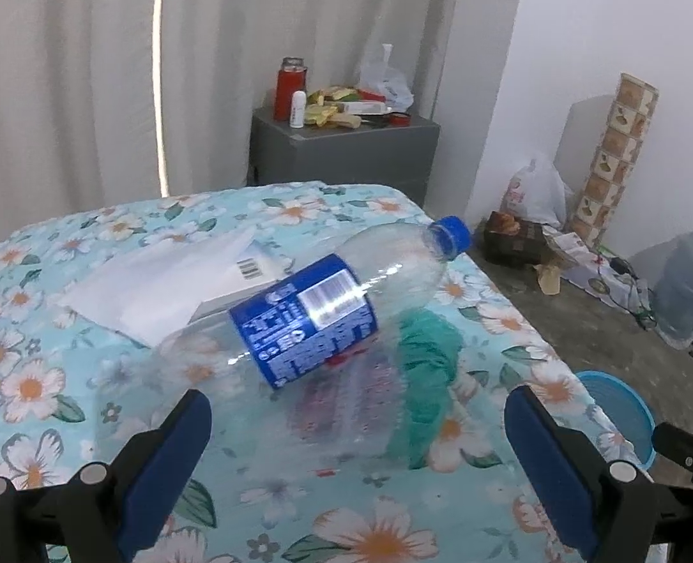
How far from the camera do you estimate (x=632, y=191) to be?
1.271 meters

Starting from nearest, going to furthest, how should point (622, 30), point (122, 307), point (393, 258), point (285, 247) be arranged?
point (393, 258), point (122, 307), point (285, 247), point (622, 30)

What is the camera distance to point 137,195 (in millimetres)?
1005

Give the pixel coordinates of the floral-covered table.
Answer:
[377, 546]

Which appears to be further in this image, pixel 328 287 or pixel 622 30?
pixel 622 30

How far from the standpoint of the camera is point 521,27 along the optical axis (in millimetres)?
998

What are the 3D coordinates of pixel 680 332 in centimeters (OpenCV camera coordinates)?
(125.8, 18.9, 107.7)

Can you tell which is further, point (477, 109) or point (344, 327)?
point (477, 109)

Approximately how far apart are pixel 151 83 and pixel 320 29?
23.53 inches

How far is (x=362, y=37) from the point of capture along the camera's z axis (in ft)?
3.992

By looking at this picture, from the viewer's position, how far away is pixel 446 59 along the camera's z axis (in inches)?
49.50

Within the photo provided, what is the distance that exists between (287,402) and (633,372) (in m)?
1.202

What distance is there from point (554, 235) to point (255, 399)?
1366 mm

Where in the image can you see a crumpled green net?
(425, 387)

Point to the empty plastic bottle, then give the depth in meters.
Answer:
(306,316), 0.226 meters

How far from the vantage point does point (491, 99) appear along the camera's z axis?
1165mm

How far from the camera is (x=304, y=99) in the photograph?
999mm

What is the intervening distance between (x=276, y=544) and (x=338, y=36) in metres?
1.401

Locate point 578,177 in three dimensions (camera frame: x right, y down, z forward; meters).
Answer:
(1.023, -0.468, 1.480)

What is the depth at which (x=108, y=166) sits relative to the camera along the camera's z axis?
35.89 inches
